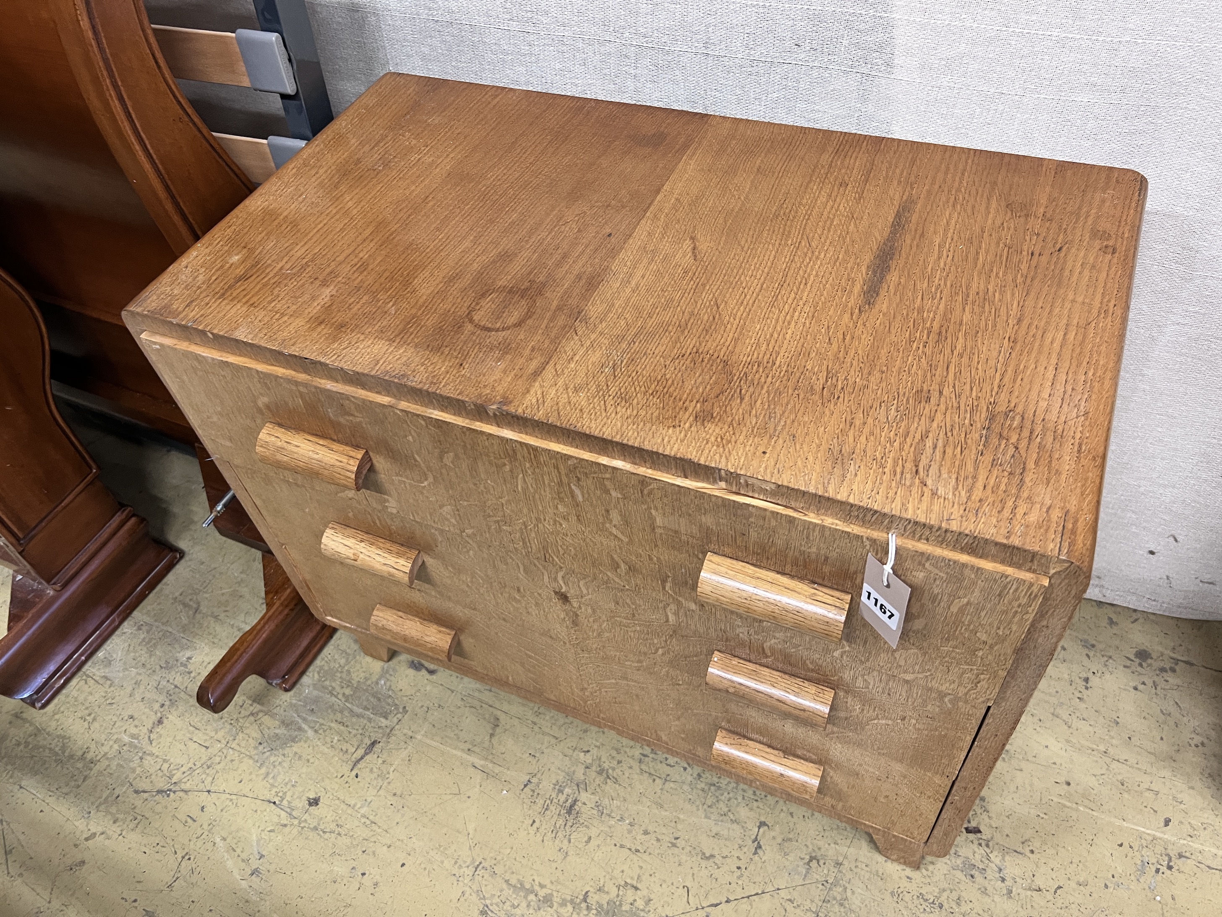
Q: depth from camera for the auction paper tag
A: 74.5 cm.
Q: More than 8 cm wide: is that true of the auction paper tag?
A: No
Q: depth from camera for the wooden chest top
A: Approximately 83.6 cm.
